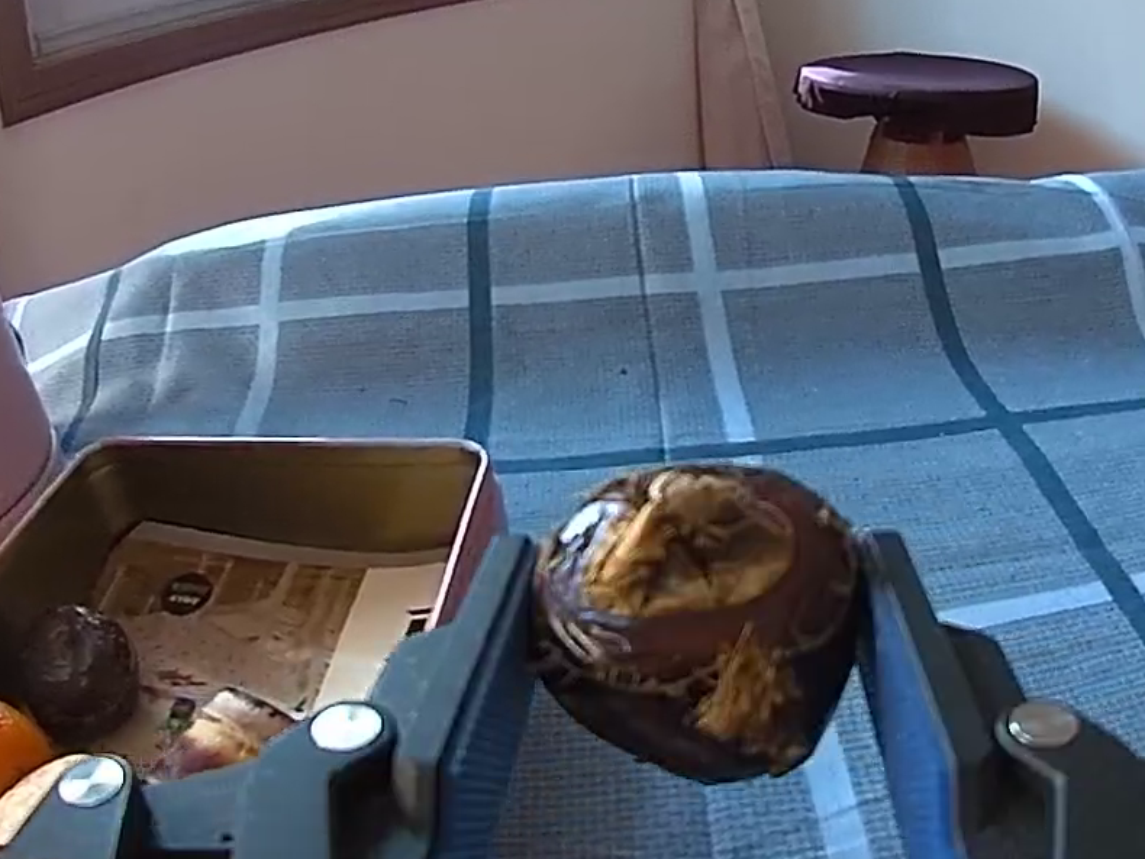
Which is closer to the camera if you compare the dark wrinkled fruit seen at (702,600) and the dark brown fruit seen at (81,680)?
the dark wrinkled fruit
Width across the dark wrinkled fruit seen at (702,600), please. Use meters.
0.040 m
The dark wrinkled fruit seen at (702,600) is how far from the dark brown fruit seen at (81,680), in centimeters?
20.2 cm
